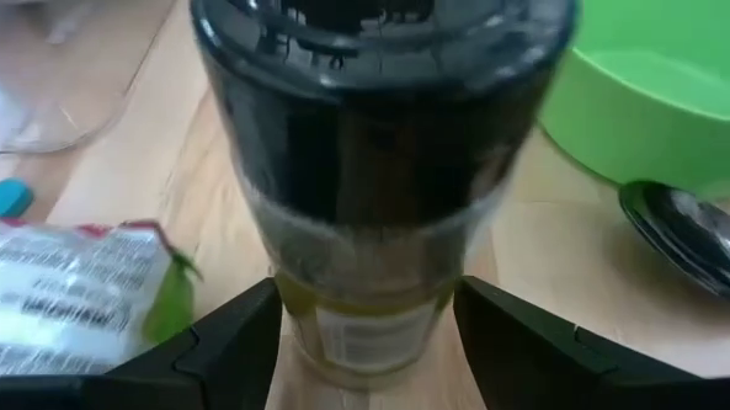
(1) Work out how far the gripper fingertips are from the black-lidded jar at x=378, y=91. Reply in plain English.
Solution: Measured at the fingertips, my distance to the black-lidded jar at x=378, y=91 is 7.5 cm.
